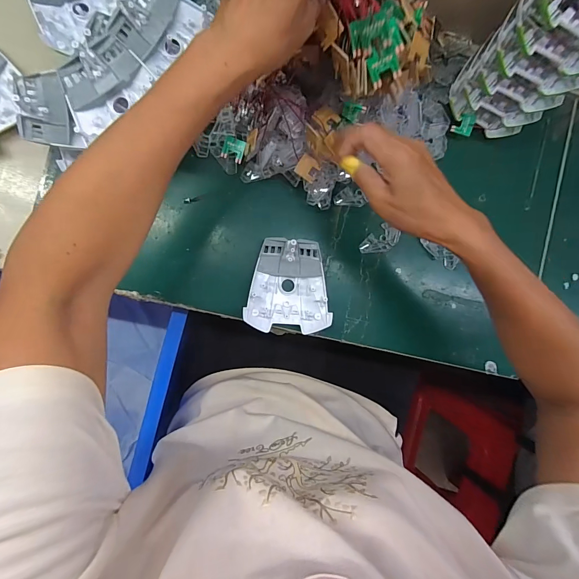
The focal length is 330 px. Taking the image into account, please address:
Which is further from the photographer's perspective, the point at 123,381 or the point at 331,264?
the point at 123,381

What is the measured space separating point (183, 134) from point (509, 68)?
35.5 centimetres

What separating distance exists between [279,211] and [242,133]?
0.325 feet

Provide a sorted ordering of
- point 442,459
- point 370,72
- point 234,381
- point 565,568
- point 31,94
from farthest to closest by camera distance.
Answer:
point 442,459 → point 234,381 → point 31,94 → point 370,72 → point 565,568

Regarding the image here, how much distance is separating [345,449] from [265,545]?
0.516ft

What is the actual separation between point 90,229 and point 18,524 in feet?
0.535

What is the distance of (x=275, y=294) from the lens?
402 mm

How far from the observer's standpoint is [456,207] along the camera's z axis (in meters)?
0.274

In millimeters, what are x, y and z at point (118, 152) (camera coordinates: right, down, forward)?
(-115, -92, 222)

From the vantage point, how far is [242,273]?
40.5 centimetres

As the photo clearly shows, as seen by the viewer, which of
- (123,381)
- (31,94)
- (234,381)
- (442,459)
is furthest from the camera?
(442,459)

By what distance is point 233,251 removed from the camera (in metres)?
0.403

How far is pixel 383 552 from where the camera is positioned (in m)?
0.233

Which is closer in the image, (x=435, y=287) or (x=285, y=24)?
(x=285, y=24)

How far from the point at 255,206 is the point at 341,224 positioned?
0.110m

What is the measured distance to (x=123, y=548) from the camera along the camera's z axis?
193 millimetres

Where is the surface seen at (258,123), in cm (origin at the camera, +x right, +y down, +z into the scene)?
(-3.6, -18.9, 37.6)

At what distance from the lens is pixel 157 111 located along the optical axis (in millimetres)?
231

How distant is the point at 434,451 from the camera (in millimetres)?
1257

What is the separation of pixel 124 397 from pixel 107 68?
25.60 inches

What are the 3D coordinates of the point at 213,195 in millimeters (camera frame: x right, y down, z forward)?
(-91, -113, 396)

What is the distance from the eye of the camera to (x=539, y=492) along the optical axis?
25.3 centimetres

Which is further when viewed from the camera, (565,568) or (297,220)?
(297,220)
